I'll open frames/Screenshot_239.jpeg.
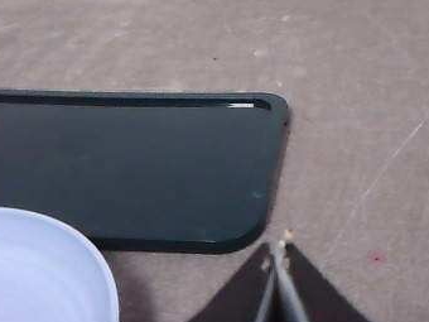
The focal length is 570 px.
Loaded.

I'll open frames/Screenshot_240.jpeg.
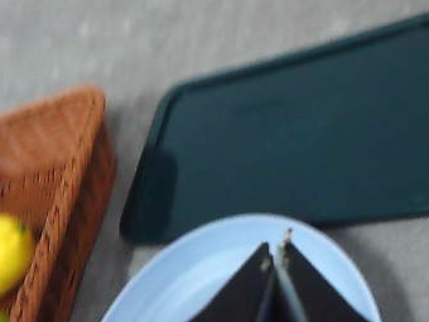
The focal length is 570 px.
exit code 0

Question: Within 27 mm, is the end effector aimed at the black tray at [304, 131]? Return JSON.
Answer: {"estimate": false}

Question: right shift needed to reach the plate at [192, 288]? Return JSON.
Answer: {"estimate": false}

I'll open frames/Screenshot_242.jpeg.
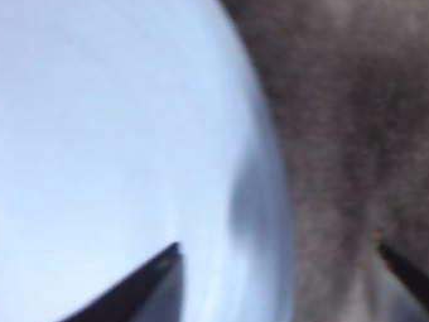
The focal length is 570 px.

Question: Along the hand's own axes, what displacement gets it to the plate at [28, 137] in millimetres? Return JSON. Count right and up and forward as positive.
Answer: {"right_mm": -74, "up_mm": 14, "forward_mm": 54}

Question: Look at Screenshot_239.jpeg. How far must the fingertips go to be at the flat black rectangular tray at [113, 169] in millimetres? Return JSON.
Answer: {"estimate_mm": 262}

